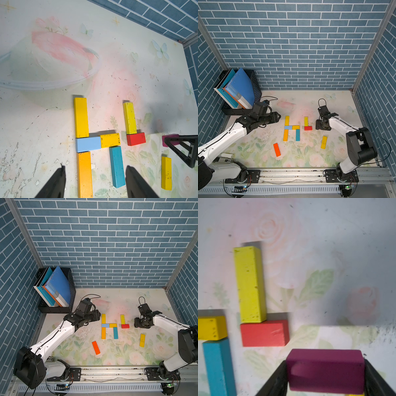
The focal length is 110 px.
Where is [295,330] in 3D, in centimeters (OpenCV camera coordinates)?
(-0.1, 4.3, 15.6)

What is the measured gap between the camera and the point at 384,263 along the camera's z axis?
0.113m

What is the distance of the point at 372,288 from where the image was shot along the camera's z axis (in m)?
0.119

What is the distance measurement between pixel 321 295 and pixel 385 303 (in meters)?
0.079

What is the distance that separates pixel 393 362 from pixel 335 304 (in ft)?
0.332

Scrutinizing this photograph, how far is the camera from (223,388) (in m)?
0.187

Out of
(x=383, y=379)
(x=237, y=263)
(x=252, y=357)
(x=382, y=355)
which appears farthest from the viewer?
(x=252, y=357)

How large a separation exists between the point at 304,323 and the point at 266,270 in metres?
0.084

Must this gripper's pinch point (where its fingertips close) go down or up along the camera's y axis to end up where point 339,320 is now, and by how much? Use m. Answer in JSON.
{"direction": "up", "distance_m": 0.024}

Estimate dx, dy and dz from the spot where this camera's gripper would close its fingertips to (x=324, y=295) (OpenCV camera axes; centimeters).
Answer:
(1.4, -5.4, 4.8)

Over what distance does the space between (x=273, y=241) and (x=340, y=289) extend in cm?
10.6

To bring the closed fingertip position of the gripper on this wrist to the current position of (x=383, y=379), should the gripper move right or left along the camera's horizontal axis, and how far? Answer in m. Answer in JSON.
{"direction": "right", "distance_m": 0.033}

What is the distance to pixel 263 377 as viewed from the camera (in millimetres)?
181

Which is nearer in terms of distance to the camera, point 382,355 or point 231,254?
point 382,355

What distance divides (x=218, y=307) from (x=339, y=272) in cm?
18.4

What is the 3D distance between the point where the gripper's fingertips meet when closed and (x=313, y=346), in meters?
0.058

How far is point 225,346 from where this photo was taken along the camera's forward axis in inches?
7.41

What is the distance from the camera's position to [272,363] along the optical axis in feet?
0.568

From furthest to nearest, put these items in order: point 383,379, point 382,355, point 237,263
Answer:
point 237,263 → point 382,355 → point 383,379

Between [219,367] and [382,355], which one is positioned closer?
[382,355]

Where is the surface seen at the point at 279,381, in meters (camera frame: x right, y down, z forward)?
(-0.011, 0.053, 0.078)

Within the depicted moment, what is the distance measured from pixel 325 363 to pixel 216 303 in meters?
0.185

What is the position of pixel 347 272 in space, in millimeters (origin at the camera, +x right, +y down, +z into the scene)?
(62, -28, 128)

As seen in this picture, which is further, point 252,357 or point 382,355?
point 252,357

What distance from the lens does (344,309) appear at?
132 mm

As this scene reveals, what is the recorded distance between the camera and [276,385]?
0.074 meters

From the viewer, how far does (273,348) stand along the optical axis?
0.170 metres
